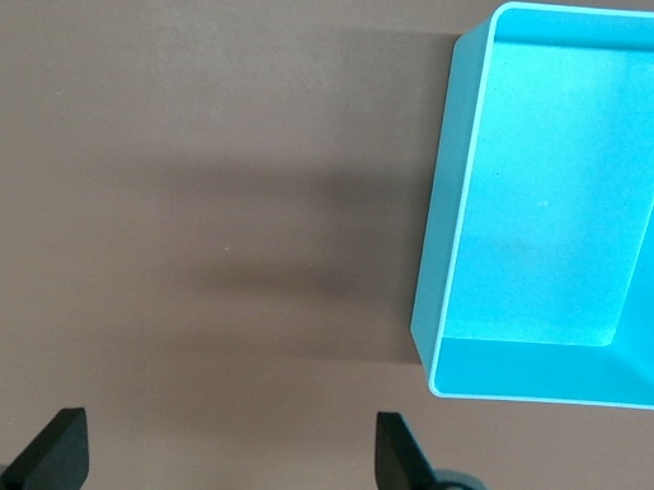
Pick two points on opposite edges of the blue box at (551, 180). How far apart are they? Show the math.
Physical size ≈ 32.4 cm
Edge pixels: (539, 399), (561, 7)
Size in pixels = √((561 - 539)² + (399 - 7)²) = 393 px
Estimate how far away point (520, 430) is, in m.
0.558
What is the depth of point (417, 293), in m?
0.506
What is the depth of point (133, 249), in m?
0.503
